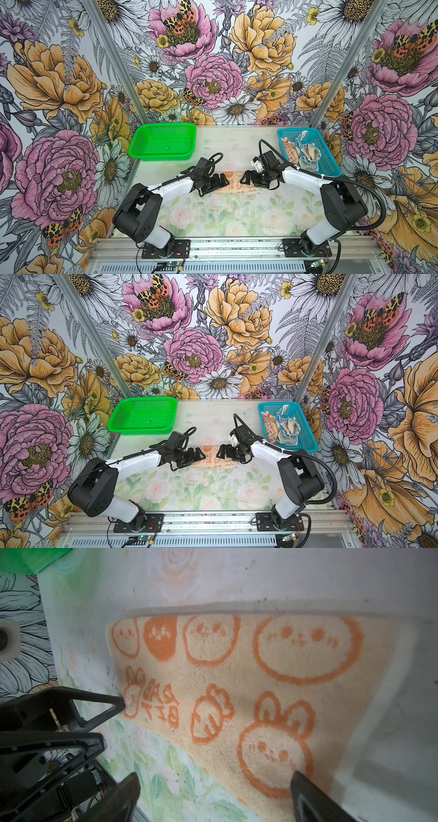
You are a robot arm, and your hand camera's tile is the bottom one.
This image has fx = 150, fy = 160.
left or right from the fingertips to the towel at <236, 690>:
right
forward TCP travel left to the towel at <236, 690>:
1.7 in
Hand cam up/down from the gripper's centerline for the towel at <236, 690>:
up
